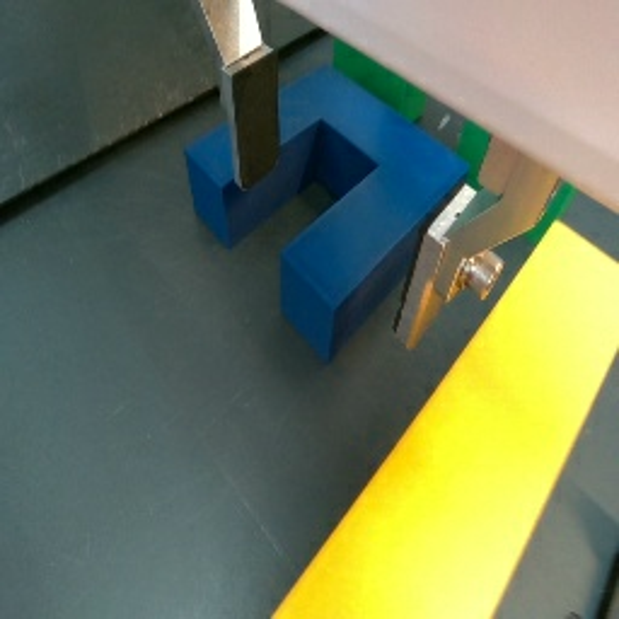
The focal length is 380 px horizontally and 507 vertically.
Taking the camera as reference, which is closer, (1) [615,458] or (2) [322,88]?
(1) [615,458]

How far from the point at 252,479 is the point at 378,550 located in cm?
5.8

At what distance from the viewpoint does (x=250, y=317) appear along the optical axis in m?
0.174

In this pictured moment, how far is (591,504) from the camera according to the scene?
142 millimetres

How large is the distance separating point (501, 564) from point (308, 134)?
163mm

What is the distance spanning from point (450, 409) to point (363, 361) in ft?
0.177

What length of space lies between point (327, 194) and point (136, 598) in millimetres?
167

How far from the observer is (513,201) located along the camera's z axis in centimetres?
9.6

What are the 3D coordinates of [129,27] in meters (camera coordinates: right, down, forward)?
(-0.100, -0.124, 0.218)

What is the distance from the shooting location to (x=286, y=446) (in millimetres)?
147

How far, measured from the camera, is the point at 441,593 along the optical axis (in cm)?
9.2

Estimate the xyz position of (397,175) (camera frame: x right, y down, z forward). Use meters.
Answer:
(0.045, -0.049, 0.179)

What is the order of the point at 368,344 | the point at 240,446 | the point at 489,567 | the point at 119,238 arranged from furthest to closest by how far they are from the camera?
the point at 119,238
the point at 368,344
the point at 240,446
the point at 489,567

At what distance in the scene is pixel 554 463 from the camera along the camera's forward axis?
109mm

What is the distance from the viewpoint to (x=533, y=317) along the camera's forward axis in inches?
5.26

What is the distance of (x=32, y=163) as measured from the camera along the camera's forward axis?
19.6 centimetres

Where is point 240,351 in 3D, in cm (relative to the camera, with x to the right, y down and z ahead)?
(-2.7, 1.3, 16.6)

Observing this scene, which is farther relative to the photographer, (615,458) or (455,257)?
(615,458)

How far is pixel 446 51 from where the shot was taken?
64 millimetres

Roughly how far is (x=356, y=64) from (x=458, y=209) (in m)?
0.165

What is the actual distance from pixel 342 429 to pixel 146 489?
0.075 m

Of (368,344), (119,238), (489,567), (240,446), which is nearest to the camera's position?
(489,567)
